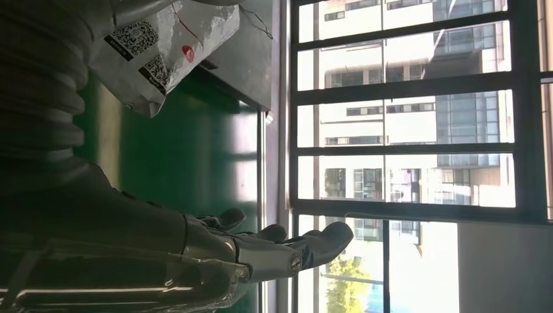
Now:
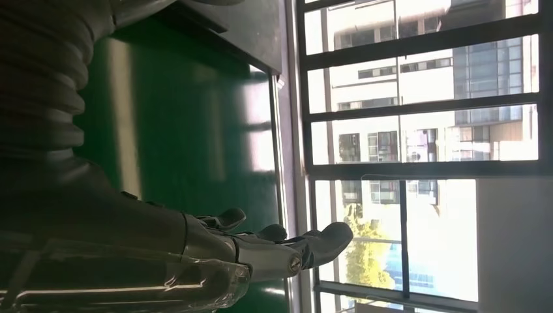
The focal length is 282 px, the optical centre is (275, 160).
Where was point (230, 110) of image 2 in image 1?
[216, 143]
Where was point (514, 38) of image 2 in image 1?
[491, 91]
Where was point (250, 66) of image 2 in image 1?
[240, 102]
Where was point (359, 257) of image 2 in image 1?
[341, 295]
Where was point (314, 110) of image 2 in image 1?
[302, 144]
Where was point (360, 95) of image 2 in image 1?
[347, 132]
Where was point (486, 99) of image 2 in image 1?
[466, 145]
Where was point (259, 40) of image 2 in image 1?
[250, 77]
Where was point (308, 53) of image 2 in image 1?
[299, 89]
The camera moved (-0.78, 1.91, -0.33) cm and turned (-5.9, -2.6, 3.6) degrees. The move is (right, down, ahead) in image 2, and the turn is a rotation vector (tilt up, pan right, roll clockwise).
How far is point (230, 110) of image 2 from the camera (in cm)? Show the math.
In image 1: (216, 143)
Lens distortion: small
Corrected for the turn = (216, 143) rotated by (5.9, 2.6, -3.6) degrees = (227, 117)
Disparity in y = 117 − 110 = 7 px, too small to triangulate
Estimated depth ≈ 72.2 cm
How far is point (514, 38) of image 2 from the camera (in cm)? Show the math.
In image 1: (491, 91)
Lens distortion: small
Corrected for the turn = (491, 91) rotated by (5.9, 2.6, -3.6) degrees = (514, 41)
Disparity in y = 41 − 38 = 3 px, too small to triangulate
Estimated depth ≈ 203.4 cm
